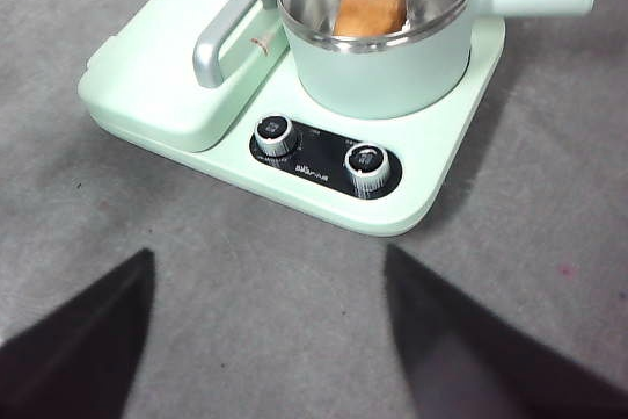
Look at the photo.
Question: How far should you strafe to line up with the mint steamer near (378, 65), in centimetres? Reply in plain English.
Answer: The off-center distance of the mint steamer near (378, 65) from the gripper centerline is 8.2 cm to the right.

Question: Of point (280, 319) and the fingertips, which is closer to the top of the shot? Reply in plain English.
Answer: The fingertips are closer to the top edge than point (280, 319).

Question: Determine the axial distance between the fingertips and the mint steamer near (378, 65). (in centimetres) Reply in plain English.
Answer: Counting only the direction the gripper points, the mint steamer near (378, 65) is ahead of the jaw tips by 27.6 cm.

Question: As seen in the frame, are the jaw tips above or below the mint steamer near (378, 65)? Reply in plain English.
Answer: In the frame, the jaw tips are below the mint steamer near (378, 65).

